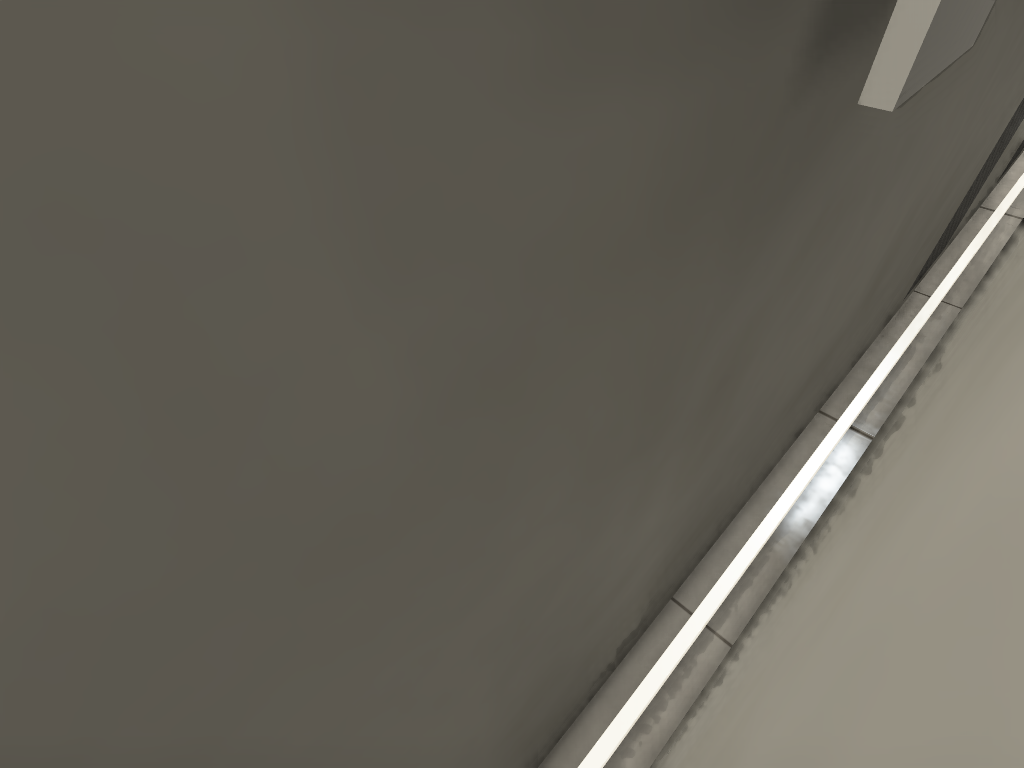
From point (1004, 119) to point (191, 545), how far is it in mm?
1911

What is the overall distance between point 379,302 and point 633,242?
0.542 feet

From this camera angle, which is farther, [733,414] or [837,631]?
[733,414]

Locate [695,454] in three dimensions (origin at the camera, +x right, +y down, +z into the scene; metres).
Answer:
(0.234, 0.090, 0.693)

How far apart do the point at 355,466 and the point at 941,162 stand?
1183 millimetres

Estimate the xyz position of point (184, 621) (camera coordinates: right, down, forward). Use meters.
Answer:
(-0.119, 0.087, 0.199)

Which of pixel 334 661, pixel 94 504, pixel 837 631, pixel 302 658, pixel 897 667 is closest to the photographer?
pixel 897 667

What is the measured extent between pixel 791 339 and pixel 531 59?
0.709 m

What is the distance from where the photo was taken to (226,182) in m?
0.135

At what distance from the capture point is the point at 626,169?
25.9cm

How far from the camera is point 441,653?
40.0 cm

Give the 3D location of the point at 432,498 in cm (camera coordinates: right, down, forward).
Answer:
(-4.1, 5.9, 28.1)

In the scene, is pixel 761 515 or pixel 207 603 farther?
pixel 761 515

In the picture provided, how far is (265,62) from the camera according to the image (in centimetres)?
12.8

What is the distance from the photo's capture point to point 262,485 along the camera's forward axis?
19.3 cm

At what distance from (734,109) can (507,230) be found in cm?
18.1

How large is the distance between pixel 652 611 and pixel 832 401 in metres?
0.980

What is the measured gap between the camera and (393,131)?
16.1cm

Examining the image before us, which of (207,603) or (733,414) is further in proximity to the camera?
(733,414)

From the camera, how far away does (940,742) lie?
45 mm

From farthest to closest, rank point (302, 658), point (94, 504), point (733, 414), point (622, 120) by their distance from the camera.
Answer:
1. point (733, 414)
2. point (302, 658)
3. point (622, 120)
4. point (94, 504)

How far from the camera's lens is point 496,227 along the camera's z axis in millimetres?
214

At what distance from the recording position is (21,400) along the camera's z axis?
0.127 m
